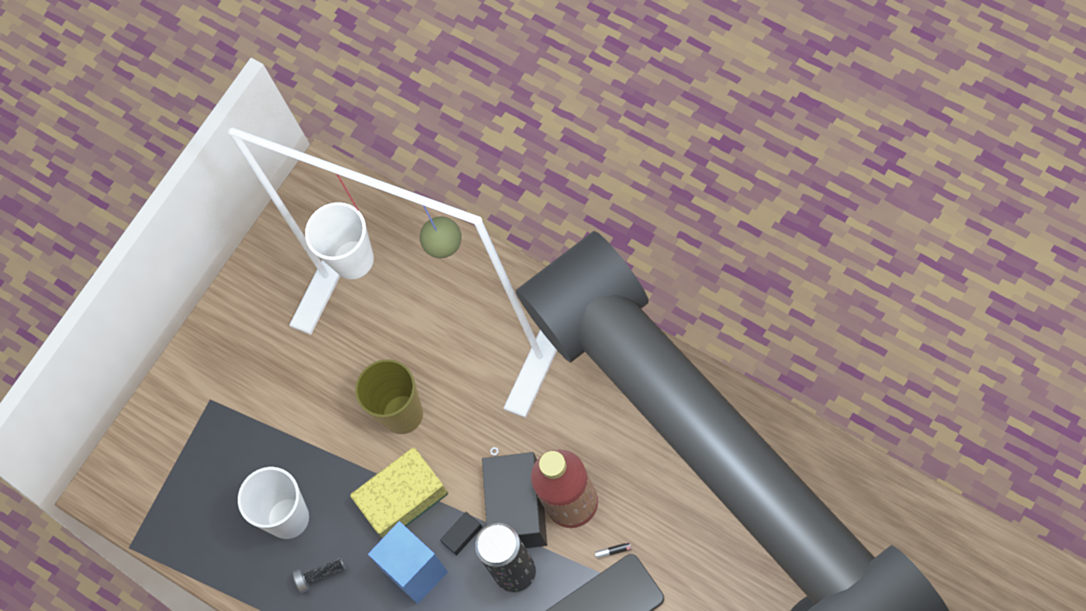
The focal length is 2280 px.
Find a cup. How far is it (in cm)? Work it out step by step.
Pixel: (274, 502)
Opposite edges: (242, 484), (308, 517)
Size in pixels = sqrt((308 - 242)^2 + (517 - 484)^2) = 74 px
Physical size: about 9.2 cm
Depth = focal length * physical size / size in pixels = 2280 * 9.2 / 74 = 283.5 cm
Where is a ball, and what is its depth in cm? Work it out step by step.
Pixel: (440, 237)
Opposite edges: (420, 237), (461, 237)
Size in pixels = 461 - 420 = 41 px
Physical size: about 4.7 cm
Depth = focal length * physical size / size in pixels = 2280 * 4.7 / 41 = 261.4 cm
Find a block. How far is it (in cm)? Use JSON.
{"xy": [461, 533], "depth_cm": 282.6}
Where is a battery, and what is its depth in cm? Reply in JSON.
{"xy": [613, 550], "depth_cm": 279.5}
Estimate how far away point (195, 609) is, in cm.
360.9
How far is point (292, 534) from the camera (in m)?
2.859
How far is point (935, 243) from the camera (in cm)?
383.2
